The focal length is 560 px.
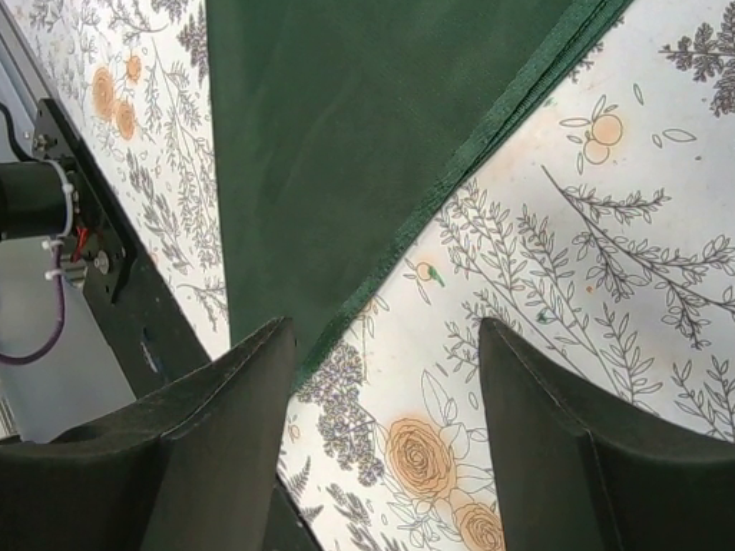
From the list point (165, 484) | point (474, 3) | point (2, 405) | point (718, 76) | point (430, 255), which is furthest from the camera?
point (2, 405)

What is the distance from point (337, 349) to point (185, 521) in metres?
0.214

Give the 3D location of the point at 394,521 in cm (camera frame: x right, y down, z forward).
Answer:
(1.4, 12.1, 28.0)

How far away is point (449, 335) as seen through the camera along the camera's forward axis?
23.6cm

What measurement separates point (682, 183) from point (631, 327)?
0.049m

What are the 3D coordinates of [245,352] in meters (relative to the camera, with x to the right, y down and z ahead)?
(-0.025, 0.016, 0.116)

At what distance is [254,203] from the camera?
31.3 cm

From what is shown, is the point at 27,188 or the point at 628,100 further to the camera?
the point at 27,188

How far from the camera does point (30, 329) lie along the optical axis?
665 millimetres

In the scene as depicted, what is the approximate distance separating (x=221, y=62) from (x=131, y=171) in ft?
0.476

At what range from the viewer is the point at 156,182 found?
0.393m

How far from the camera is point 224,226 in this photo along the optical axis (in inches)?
13.37

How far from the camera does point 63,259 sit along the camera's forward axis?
1.738 ft

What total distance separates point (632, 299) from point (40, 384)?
0.689 metres

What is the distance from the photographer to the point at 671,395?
0.582ft

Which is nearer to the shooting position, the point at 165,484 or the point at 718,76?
the point at 165,484

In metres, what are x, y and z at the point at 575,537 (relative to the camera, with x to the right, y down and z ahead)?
(0.027, 0.033, 0.071)

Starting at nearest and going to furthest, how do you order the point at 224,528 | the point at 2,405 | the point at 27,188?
the point at 224,528 → the point at 27,188 → the point at 2,405

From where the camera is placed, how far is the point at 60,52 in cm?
47.5

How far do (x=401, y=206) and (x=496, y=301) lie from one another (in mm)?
58

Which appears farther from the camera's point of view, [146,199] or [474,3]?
[146,199]

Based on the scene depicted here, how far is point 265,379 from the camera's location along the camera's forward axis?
0.381ft

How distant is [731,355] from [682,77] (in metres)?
0.084
